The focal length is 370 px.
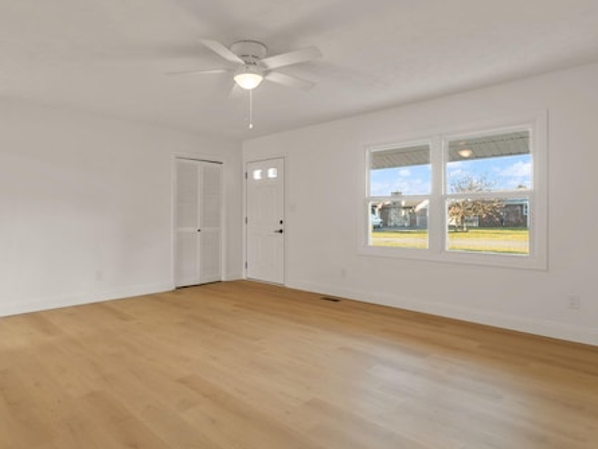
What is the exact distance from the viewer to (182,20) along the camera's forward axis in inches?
102

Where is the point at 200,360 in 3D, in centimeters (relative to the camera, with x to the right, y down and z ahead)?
(-82, 113, 305)

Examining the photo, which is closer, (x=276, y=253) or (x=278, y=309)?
(x=278, y=309)

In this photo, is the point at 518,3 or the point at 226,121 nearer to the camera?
the point at 518,3

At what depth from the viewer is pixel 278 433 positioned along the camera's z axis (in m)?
2.06

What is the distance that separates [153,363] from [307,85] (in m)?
2.73

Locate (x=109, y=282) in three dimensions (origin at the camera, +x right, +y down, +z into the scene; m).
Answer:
(-2.70, 0.83, 5.12)

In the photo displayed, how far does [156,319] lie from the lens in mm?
4219

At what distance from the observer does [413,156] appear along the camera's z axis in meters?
4.91

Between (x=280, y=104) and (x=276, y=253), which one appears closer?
(x=280, y=104)

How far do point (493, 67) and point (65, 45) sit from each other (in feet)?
12.5

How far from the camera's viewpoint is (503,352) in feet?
11.1

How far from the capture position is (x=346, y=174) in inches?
215

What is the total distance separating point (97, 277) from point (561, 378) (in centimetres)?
519

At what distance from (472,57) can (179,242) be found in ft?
15.7

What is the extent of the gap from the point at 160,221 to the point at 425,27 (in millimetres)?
4460

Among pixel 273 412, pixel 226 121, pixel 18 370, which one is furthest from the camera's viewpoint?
pixel 226 121

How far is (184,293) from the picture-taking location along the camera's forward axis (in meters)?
5.60

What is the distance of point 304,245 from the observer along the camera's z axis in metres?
6.00

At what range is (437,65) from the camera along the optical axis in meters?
3.54

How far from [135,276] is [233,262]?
1905mm

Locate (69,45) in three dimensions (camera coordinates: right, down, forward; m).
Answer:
(-1.88, -1.46, 2.91)

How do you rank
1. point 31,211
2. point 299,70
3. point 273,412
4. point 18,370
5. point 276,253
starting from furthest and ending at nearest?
point 276,253 → point 31,211 → point 299,70 → point 18,370 → point 273,412
